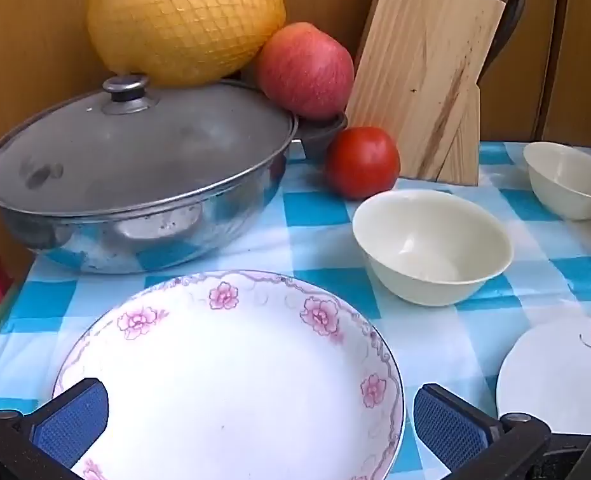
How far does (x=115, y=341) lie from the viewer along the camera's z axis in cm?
26.1

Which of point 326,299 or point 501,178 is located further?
point 501,178

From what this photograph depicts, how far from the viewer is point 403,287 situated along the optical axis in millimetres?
301

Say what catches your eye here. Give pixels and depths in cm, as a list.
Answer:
- netted pomelo [183,6]: 31.0 cm
- tomato [361,161]: 40.5 cm
- wooden knife block [424,75]: 41.0 cm
- lidded steel pot [133,178]: 29.0 cm
- apple [304,69]: 35.6 cm

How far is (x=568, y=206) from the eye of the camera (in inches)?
15.96

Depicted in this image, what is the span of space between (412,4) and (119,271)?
32.7 cm

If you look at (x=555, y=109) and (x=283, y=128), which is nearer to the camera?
(x=283, y=128)

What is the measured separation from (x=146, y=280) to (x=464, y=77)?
33.0cm

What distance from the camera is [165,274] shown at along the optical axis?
1.145ft

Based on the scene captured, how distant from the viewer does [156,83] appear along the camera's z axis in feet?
1.205

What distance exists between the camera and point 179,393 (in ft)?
0.825

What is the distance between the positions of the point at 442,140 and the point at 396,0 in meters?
0.143

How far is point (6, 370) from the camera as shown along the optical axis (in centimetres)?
26.6

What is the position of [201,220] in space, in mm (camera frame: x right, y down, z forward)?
(-61, -13, 308)

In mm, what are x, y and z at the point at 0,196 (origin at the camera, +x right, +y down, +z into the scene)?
(-210, -35, 293)

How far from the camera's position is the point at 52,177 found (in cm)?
29.2

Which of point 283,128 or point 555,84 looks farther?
point 555,84

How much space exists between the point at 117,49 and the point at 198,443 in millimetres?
290
